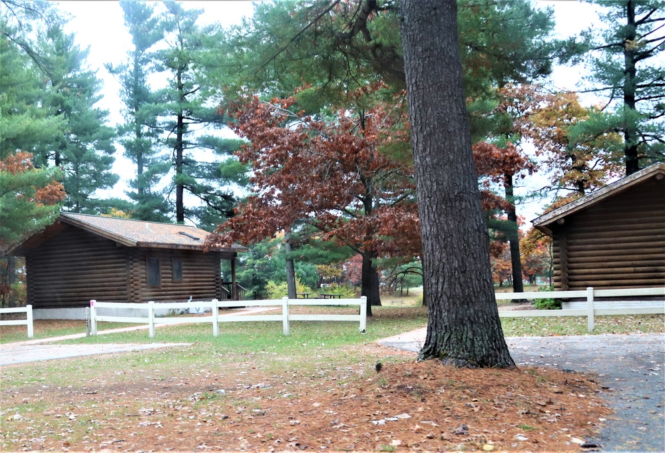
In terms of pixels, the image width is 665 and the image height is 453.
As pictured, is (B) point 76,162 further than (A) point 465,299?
Yes

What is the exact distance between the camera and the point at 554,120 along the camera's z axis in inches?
1075

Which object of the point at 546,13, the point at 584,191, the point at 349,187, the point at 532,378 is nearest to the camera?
the point at 532,378

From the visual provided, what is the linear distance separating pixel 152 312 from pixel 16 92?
1198 centimetres

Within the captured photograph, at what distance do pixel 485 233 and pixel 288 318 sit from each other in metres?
9.64

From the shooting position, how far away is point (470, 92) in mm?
11109

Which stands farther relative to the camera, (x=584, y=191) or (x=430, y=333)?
(x=584, y=191)

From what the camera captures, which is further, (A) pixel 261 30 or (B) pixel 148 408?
(A) pixel 261 30

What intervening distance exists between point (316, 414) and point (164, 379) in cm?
390

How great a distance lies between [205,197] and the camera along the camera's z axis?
38281 millimetres

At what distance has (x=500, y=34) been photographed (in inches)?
408

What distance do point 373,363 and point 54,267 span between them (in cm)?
2255

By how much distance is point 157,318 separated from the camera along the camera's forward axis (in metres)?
16.8

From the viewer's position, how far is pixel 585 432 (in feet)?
16.8

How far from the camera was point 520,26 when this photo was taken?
405 inches

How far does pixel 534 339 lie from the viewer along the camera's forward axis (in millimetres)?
12016

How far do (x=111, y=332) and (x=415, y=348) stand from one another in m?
12.2

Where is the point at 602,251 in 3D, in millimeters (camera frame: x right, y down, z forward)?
(8598, 785, 18531)

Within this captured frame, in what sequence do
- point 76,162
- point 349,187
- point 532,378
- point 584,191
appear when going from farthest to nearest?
1. point 76,162
2. point 584,191
3. point 349,187
4. point 532,378

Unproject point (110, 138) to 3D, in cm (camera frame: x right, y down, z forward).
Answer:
(-1426, -565, 3738)

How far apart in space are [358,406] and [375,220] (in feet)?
42.4

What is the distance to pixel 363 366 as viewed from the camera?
920 cm

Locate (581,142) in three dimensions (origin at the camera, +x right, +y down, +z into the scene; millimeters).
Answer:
(10604, -3572, 24750)
